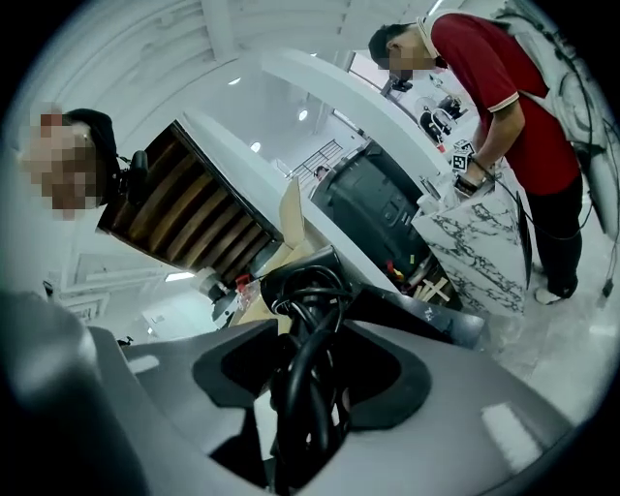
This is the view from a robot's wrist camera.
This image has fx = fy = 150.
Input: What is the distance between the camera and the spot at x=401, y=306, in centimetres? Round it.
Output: about 31 cm
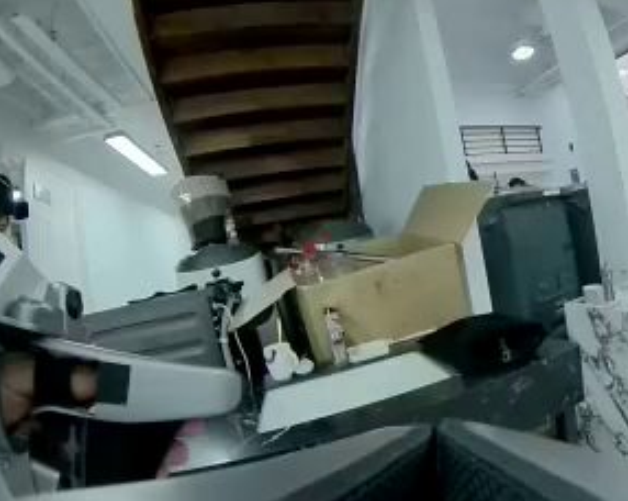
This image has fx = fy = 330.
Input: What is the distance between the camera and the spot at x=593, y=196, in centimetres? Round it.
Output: about 129 cm
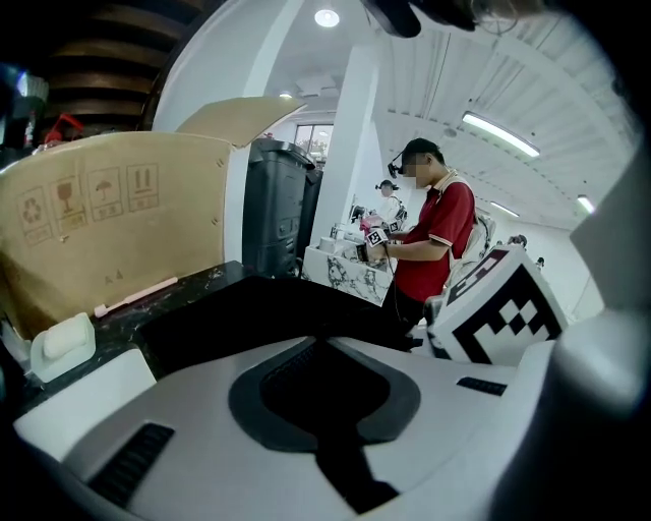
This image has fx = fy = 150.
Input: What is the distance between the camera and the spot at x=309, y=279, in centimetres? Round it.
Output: about 84 cm
